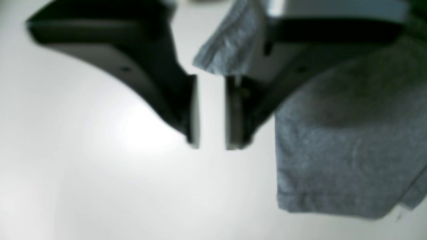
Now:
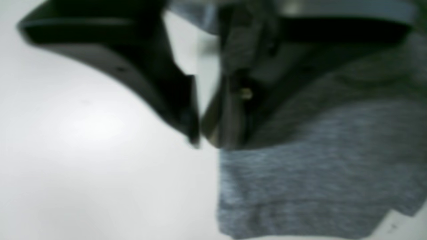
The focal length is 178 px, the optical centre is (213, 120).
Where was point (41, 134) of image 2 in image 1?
[177, 150]
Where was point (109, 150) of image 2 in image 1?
[213, 158]
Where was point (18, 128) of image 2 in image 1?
[164, 147]
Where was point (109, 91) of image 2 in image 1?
[210, 126]
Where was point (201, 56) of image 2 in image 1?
hidden
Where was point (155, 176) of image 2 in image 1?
[238, 172]
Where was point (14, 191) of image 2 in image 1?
[165, 179]
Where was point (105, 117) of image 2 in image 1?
[209, 141]
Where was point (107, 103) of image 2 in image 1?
[209, 133]
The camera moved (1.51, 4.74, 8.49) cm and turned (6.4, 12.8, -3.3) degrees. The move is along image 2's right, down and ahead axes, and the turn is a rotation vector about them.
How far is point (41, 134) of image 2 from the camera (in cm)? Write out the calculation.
In image 1: (177, 150)
Lens distortion: small
Without the rotation = (177, 150) rotated by (-6.4, -12.8, 3.3) degrees = (129, 171)
Parallax in x = 129 - 41 = 88 px
Pixels from centre = 129 - 213 = -84 px
Depth = (focal length · move right - pixels from centre · move ahead) / parallax = (178 · 1.51 - (-84) · 8.49) / 88 = (268.78 - (-713.16)) / 88 = 981.94 / 88 = 11.2 cm
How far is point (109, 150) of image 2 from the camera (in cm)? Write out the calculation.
In image 1: (213, 158)
Lens distortion: small
Without the rotation = (213, 158) rotated by (-6.4, -12.8, 3.3) degrees = (169, 180)
Parallax in x = 169 - 109 = 60 px
Pixels from centre = 169 - 213 = -44 px
Depth = (focal length · move right - pixels from centre · move ahead) / parallax = (178 · 1.51 - (-44) · 8.49) / 60 = (268.78 - (-373.56)) / 60 = 642.34 / 60 = 10.7 cm
